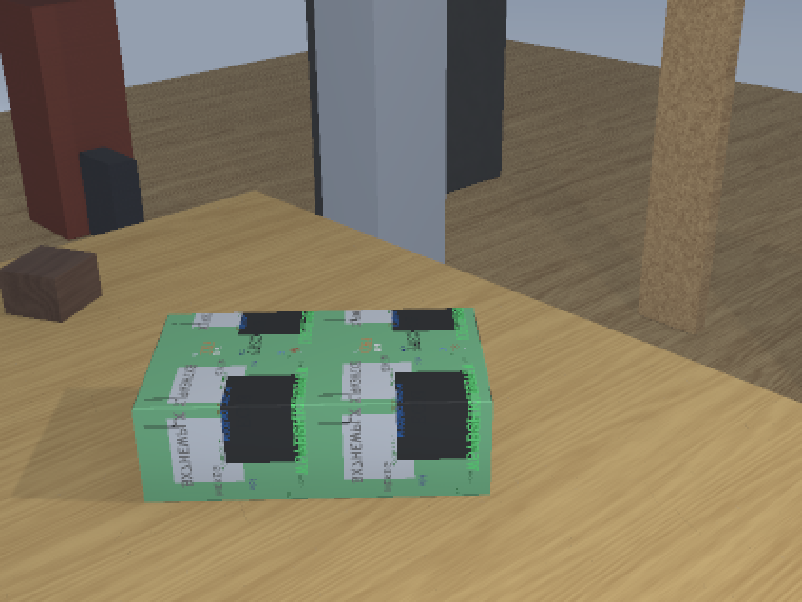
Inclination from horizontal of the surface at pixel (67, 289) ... 90 degrees
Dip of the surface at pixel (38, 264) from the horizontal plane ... 0 degrees
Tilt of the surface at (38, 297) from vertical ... 0 degrees
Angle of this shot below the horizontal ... 25 degrees
